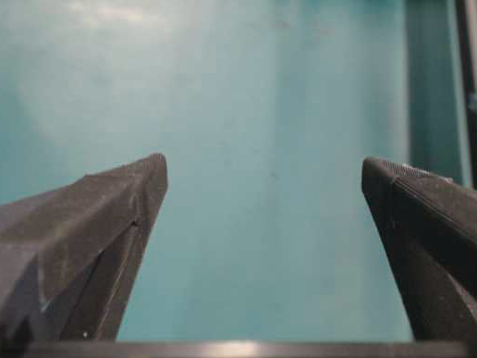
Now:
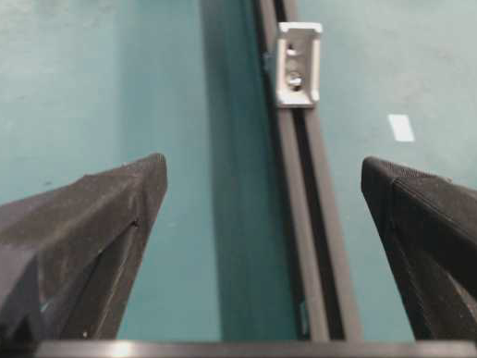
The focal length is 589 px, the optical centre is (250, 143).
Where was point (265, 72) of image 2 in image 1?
[471, 111]
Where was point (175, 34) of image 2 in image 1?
[382, 63]
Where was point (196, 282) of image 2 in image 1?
[393, 283]
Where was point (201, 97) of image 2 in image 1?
[404, 123]
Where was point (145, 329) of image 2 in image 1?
[349, 314]
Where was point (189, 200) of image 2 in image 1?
hidden
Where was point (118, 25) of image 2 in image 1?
[334, 48]
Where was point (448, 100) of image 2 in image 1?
out of view
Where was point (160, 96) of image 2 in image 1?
[368, 116]
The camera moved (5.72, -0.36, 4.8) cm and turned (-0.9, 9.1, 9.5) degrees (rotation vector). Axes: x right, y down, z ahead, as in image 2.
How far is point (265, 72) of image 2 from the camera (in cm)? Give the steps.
In image 1: (471, 111)
Lens distortion: small
Without the rotation = (471, 111) rotated by (0.9, -9.1, -9.5) degrees = (362, 76)
Parallax in x = 362 − 265 = 97 px
Pixels from centre = 362 − 250 = 112 px
Depth = (focal length × move right − pixels from centre × move ahead) ÷ parallax = (589 × 5.72 − 112 × 4.8) ÷ 97 = (3369.08 − 537.6) ÷ 97 = 2831.48 ÷ 97 = 29.2 cm
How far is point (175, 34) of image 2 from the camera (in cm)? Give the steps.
In image 1: (382, 63)
Lens distortion: small
Without the rotation = (382, 63) rotated by (0.9, -9.1, -9.5) degrees = (272, 43)
Parallax in x = 272 − 175 = 97 px
Pixels from centre = 272 − 250 = 22 px
Depth = (focal length × move right − pixels from centre × move ahead) ÷ parallax = (589 × 5.72 − 22 × 4.8) ÷ 97 = (3369.08 − 105.6) ÷ 97 = 3263.48 ÷ 97 = 33.6 cm
